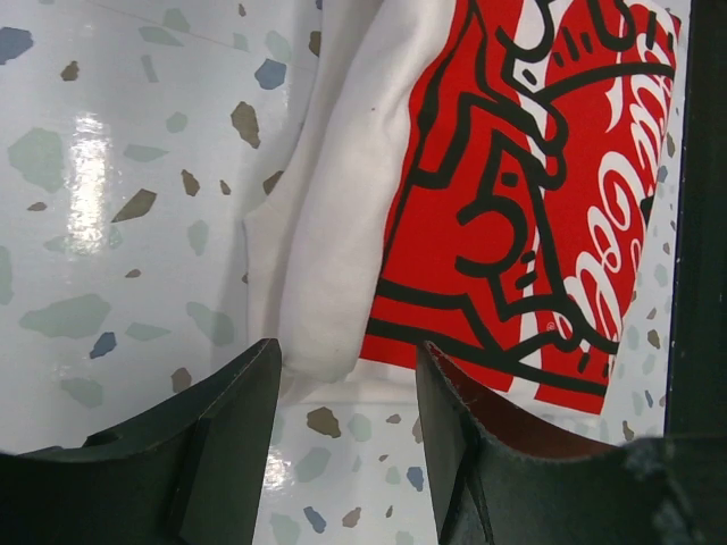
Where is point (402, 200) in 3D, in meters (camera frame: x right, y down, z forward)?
(0.013, -0.032, 0.186)

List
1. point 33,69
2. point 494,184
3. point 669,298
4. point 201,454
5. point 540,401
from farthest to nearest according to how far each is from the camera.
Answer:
point 669,298 > point 540,401 > point 494,184 > point 33,69 > point 201,454

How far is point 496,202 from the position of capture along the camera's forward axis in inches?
7.91

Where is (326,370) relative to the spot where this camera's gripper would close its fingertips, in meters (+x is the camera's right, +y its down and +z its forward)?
(-0.008, 0.009, 0.010)

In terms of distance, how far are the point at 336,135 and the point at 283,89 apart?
0.204 feet

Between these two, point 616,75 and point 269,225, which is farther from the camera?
point 616,75

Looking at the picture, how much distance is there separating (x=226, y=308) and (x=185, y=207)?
0.045 metres

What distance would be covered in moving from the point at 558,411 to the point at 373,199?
165 millimetres

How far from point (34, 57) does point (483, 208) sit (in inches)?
7.12

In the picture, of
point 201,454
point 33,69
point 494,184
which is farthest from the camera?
point 494,184

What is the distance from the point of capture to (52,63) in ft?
0.512

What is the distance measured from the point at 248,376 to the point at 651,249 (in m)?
0.336

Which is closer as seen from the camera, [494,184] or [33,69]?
[33,69]

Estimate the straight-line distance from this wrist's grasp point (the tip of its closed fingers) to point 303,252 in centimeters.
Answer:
3.6

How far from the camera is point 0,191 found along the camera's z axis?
15.0cm

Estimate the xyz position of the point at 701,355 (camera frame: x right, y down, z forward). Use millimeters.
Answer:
(277, 67, 366)

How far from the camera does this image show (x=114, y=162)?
0.166 m

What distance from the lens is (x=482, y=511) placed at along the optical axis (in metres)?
0.066

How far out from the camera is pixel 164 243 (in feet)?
0.573

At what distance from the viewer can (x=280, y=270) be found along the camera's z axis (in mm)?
197

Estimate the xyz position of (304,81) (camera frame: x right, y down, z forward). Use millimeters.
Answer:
(-30, -89, 201)

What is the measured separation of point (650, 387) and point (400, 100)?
1.030 feet

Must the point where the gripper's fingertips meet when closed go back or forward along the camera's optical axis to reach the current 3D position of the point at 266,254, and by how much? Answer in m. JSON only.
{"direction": "forward", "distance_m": 0.045}

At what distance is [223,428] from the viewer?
89mm

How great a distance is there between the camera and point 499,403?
92 millimetres

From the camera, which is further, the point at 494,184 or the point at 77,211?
the point at 494,184

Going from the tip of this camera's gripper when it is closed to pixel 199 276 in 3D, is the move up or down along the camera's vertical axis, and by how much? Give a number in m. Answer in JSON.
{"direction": "up", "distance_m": 0.024}
